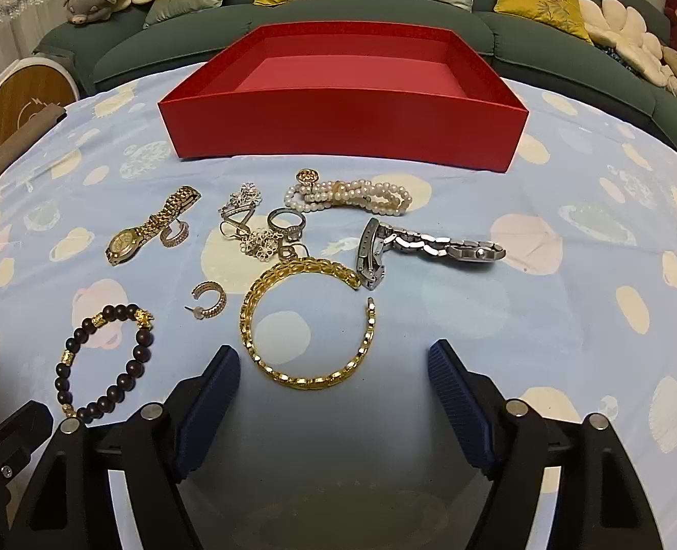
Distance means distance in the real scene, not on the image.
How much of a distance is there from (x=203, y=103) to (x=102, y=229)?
0.109 m

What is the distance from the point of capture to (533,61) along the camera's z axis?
59.7cm

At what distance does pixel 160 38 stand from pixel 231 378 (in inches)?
46.21

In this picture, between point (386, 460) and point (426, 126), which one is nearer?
point (386, 460)

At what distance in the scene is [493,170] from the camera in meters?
0.184

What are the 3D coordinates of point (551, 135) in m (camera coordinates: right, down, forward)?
(0.201, -0.128, 0.222)

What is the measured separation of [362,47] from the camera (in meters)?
0.310

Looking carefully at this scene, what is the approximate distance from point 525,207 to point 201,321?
192 millimetres

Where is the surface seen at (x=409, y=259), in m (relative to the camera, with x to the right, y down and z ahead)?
(0.034, -0.007, 0.147)

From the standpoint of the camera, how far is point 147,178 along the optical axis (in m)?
0.196

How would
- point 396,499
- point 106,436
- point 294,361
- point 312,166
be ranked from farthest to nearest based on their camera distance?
point 312,166 → point 294,361 → point 396,499 → point 106,436

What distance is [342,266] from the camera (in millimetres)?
140

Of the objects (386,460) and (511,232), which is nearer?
(386,460)

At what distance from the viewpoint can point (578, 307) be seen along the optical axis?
0.127m

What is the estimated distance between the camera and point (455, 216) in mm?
163

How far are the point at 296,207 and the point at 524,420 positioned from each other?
0.478ft

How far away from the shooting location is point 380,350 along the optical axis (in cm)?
12.3

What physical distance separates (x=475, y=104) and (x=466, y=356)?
0.445ft

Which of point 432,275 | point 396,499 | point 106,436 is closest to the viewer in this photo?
point 106,436

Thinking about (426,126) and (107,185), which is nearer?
(426,126)

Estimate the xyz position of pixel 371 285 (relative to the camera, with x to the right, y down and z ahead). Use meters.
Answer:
(0.015, 0.004, 0.137)

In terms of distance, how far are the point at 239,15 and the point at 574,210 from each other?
1.065m

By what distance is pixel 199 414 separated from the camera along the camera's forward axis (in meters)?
0.077
